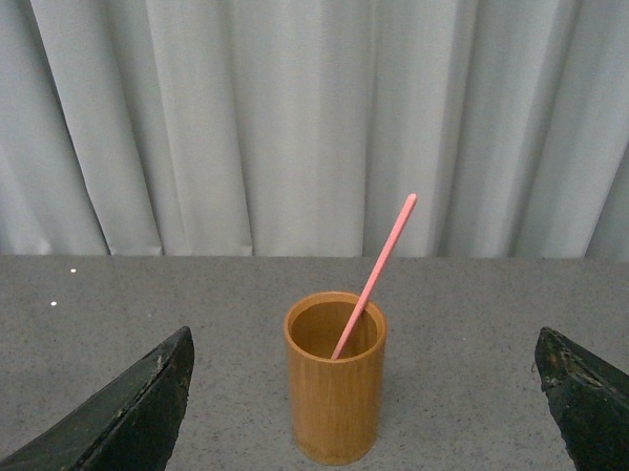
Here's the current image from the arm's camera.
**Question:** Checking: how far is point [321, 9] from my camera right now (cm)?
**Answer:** 46.4

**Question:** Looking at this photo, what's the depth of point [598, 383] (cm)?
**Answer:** 7.8

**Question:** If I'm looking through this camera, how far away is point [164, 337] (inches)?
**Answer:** 19.4

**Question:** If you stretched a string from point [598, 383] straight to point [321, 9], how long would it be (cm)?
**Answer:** 47.8

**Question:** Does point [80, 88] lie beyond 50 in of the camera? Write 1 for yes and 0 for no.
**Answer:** 0

